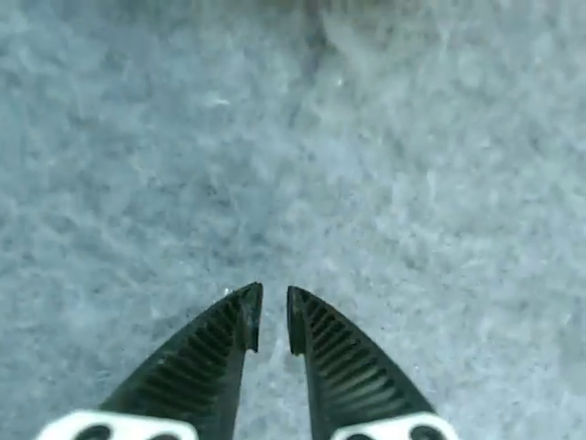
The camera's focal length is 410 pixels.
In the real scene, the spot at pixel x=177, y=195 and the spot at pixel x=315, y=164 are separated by 4 centimeters, point to point.
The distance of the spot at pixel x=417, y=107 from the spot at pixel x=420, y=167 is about 2 centimeters.
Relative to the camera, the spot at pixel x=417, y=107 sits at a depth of 13 centimeters.
